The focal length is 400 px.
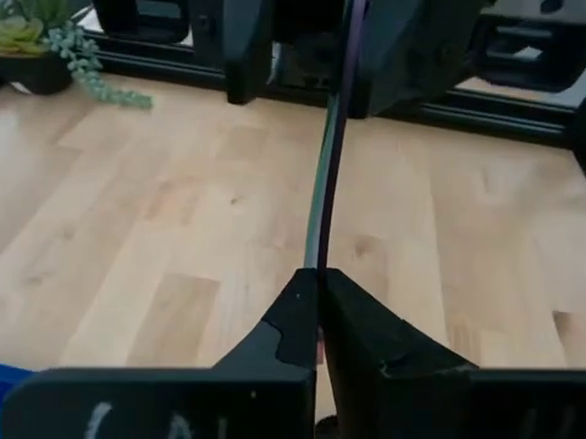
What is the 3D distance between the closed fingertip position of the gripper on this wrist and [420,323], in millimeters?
242

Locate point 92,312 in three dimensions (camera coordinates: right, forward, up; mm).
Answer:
(-157, 301, -73)

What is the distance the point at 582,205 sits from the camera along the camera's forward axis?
43.6 cm

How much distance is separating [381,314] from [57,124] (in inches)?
19.00

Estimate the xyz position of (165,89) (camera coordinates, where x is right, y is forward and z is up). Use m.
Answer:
(-0.167, 0.510, 0.169)

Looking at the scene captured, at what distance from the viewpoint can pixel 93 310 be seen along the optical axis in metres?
0.30

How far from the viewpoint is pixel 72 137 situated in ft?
1.42

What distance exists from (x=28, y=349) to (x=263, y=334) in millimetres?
291

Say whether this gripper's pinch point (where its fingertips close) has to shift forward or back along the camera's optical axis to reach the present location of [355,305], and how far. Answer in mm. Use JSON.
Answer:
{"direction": "back", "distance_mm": 29}

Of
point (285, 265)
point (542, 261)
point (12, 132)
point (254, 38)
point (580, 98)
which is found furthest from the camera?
point (580, 98)

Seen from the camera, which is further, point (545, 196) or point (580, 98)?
point (580, 98)

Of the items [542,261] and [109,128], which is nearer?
[542,261]

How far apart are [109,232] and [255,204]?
13.8 cm

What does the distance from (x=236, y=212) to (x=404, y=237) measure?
16.3cm

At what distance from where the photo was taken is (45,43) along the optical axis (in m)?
0.44

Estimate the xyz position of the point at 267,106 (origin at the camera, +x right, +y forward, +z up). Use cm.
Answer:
(-3.3, 50.5, 14.4)

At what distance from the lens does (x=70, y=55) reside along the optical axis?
1.495ft

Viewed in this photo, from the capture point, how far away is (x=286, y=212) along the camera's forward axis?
0.39 meters

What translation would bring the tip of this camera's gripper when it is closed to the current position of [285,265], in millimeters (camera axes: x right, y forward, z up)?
(-14, 238, -20)

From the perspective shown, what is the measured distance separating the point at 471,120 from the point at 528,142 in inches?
3.05

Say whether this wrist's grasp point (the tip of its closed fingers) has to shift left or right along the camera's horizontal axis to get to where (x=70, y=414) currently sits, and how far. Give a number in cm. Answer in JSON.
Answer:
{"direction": "left", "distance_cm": 2.7}

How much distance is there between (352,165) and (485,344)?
0.729 feet

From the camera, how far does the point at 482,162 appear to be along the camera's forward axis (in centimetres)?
46.9

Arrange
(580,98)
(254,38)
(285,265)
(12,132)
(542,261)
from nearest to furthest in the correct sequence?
(254,38), (285,265), (542,261), (12,132), (580,98)

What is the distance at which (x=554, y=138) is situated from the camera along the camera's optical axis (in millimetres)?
499

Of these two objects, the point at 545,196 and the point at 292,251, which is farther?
the point at 545,196

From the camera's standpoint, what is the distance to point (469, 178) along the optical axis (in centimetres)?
44.8
